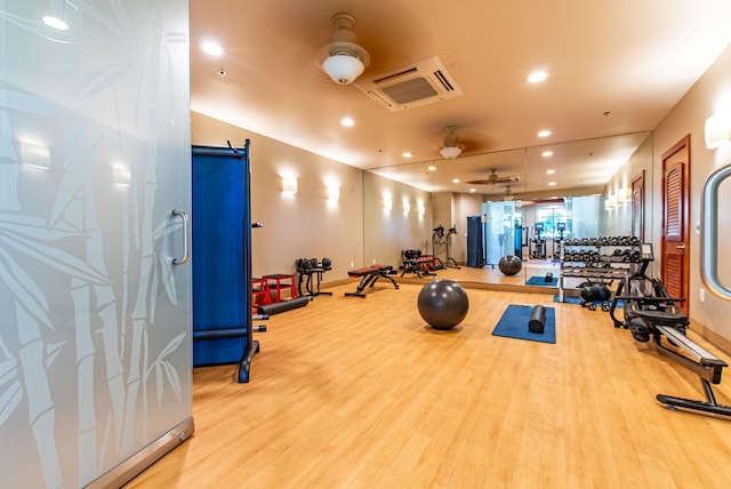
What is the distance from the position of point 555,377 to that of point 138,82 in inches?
133

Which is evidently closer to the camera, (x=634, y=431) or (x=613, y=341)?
(x=634, y=431)

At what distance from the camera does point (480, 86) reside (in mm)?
3861

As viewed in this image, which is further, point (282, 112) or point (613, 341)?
point (282, 112)

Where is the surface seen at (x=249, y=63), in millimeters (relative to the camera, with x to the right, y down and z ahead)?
(-1195, -1866, 3346)

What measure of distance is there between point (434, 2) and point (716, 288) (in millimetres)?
2503

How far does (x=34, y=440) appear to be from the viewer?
3.81 ft

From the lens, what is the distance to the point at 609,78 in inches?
145

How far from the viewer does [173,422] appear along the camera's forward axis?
1.77 meters

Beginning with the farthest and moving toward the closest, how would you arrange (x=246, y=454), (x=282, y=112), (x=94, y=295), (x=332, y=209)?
(x=332, y=209) > (x=282, y=112) > (x=246, y=454) > (x=94, y=295)

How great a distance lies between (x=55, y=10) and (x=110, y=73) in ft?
0.78

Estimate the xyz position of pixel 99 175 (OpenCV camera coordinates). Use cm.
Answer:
(-113, -29, 138)

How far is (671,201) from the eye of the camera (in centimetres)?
444

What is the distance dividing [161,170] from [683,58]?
15.6ft

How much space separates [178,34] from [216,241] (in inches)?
62.8

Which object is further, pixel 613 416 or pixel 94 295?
pixel 613 416

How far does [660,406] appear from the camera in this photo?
2.18m

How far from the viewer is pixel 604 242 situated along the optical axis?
5625mm

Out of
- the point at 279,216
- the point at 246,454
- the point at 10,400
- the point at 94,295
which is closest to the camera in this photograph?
the point at 10,400

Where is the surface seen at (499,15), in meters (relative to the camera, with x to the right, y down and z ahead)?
(1.08, -1.85, 2.62)

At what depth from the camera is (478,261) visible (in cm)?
988

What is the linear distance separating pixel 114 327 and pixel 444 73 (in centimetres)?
349

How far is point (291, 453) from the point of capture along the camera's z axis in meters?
1.73
